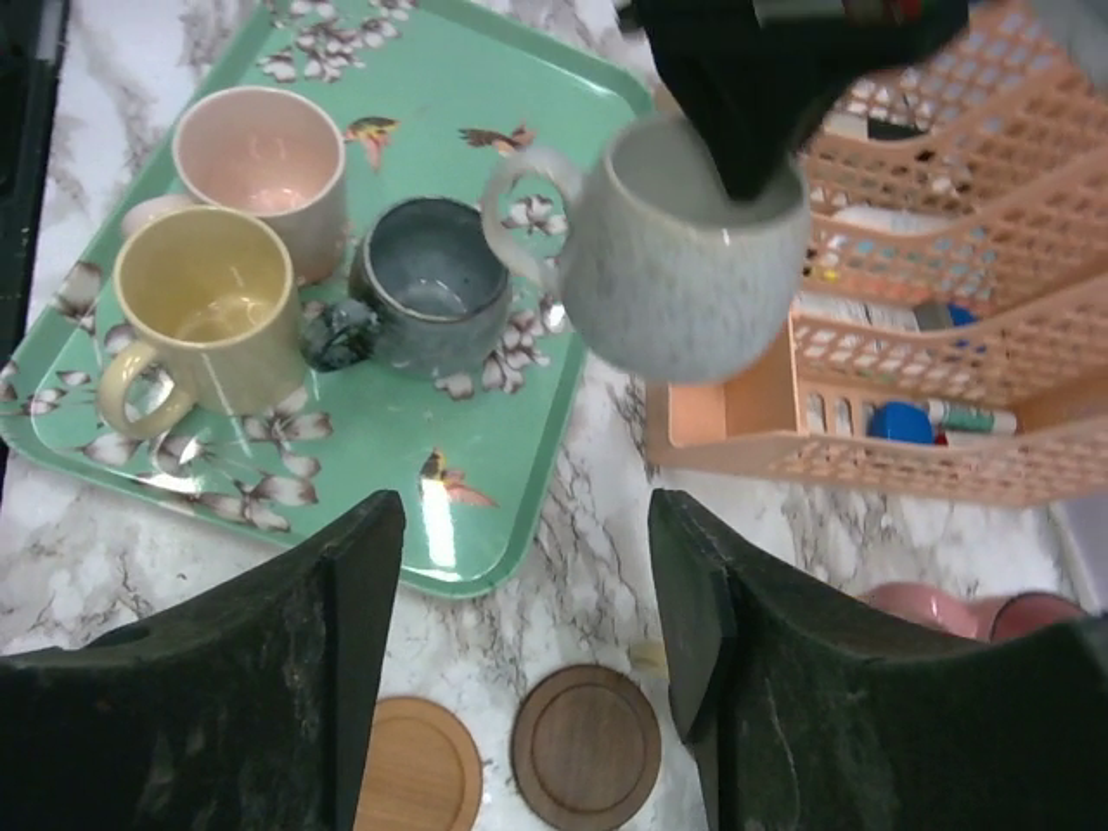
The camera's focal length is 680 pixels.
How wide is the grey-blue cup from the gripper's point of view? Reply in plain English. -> From the image, the width of the grey-blue cup is estimated at 88 mm.
